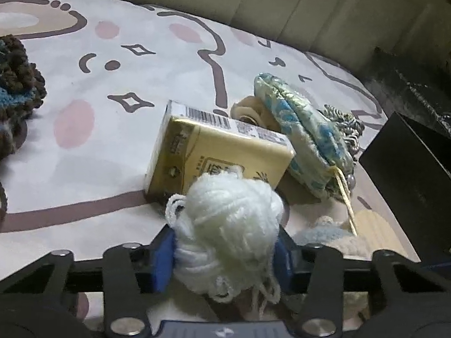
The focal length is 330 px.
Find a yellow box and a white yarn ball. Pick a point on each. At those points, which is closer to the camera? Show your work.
Yellow box: pixel (196, 142), depth ~ 16.2 cm
White yarn ball: pixel (225, 226), depth ~ 12.8 cm
Compare the depths: 12.8 < 16.2
Closer: white yarn ball
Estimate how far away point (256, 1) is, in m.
0.463
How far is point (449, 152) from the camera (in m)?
0.390
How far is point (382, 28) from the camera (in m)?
0.541
